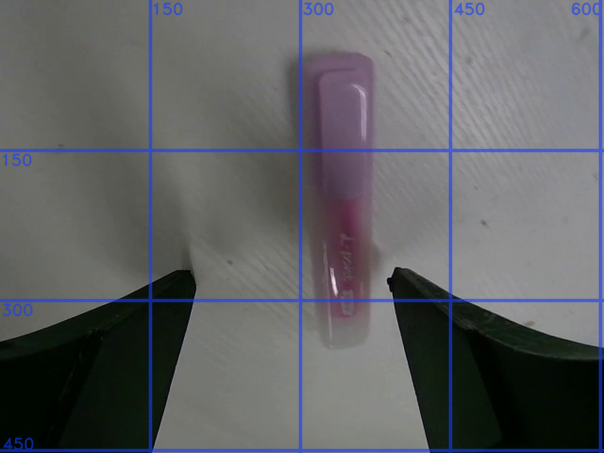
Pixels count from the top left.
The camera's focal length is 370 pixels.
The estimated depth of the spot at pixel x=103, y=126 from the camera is 12cm.
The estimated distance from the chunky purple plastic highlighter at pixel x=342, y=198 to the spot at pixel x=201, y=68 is 6cm.
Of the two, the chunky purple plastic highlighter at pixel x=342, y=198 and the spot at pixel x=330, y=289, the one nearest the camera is the chunky purple plastic highlighter at pixel x=342, y=198.
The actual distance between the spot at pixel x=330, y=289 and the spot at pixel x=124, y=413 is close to 9cm.
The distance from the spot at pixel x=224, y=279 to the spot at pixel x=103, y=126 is 7cm.
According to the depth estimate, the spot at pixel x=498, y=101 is 13cm from the camera.
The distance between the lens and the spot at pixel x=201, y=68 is 12cm.
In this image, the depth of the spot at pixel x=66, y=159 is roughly 13cm.
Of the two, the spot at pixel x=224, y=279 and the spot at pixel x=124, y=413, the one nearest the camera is the spot at pixel x=124, y=413.
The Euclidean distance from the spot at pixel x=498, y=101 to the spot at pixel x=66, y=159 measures 15cm.
